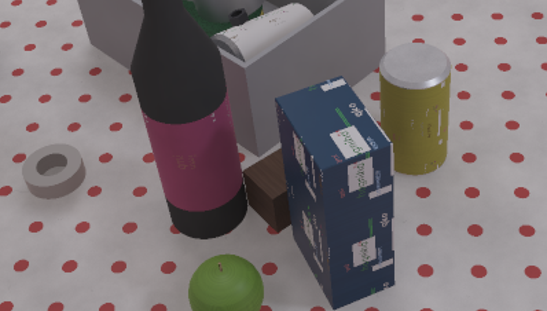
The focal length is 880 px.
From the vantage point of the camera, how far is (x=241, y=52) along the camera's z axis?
0.906m

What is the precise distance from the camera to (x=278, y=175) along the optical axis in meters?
0.825

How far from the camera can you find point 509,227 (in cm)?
81.4

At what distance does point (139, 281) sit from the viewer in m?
0.816

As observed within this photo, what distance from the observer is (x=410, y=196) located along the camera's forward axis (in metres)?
0.854

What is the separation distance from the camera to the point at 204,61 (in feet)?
2.344

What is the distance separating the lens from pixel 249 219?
0.855 m

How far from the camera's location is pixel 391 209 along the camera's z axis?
0.709 m
